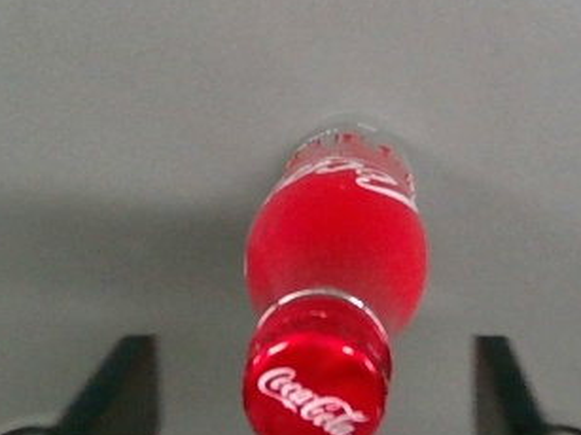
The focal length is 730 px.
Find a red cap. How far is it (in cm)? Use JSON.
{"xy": [318, 367], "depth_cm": 11.3}
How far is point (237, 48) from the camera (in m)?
0.299
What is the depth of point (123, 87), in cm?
30.1
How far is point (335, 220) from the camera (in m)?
0.160
